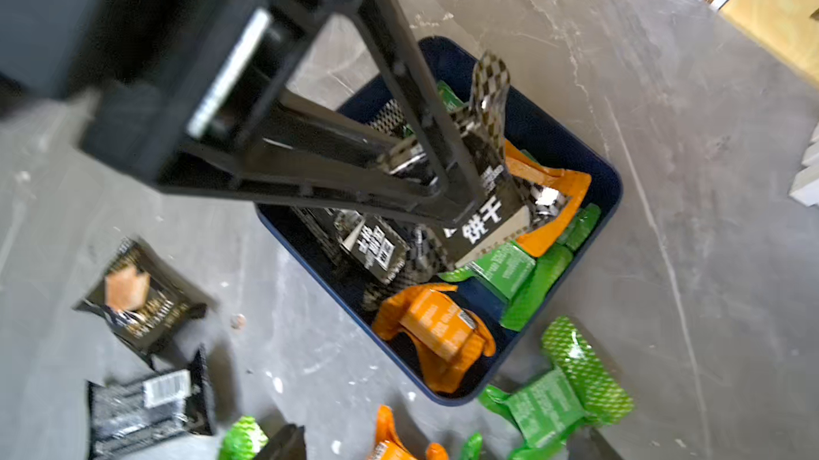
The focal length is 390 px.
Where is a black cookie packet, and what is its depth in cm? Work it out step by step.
Pixel: (143, 413)
Edge pixels: (89, 430), (212, 394)
Size in pixels = sqrt((212 - 89)**2 + (430 - 394)**2) = 128 px
Physical size ~ 7.8 cm
Depth = focal length * physical size / size in pixels = 390 * 7.8 / 128 = 23.8 cm
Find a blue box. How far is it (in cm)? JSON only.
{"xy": [539, 136], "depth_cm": 29.5}
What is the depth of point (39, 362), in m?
0.264
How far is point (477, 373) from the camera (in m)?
0.252
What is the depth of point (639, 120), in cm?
35.5
